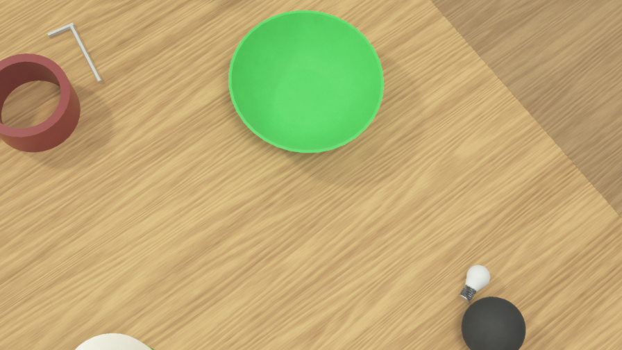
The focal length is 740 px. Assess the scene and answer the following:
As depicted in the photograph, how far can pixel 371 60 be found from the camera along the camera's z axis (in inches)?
32.25

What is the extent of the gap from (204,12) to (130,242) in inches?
11.19

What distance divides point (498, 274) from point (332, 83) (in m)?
0.282

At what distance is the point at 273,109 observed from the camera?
2.741ft

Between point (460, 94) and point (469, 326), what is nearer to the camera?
point (469, 326)

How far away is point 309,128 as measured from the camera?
32.74 inches

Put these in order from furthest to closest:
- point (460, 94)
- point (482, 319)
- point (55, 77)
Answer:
1. point (460, 94)
2. point (55, 77)
3. point (482, 319)

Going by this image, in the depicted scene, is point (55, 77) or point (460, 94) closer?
point (55, 77)

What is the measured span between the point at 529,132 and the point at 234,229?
1.164 ft

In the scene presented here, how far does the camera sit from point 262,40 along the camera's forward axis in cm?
82.8

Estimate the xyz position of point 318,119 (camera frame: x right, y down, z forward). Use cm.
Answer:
(0.9, -6.2, 83.6)

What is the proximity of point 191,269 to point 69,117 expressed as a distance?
208 millimetres

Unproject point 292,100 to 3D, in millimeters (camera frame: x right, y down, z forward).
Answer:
(-21, -85, 841)

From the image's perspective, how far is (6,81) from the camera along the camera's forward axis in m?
0.804

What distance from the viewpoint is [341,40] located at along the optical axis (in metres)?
0.837

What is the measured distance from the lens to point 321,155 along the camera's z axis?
828 mm

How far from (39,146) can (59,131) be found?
29mm

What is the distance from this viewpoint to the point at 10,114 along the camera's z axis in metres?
0.818

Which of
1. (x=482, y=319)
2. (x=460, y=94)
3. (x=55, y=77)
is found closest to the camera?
(x=482, y=319)

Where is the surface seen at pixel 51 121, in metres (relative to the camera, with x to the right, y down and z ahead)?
(-0.269, -0.055, 0.768)

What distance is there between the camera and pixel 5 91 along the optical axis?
2.672ft

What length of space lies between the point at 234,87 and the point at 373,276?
9.90 inches
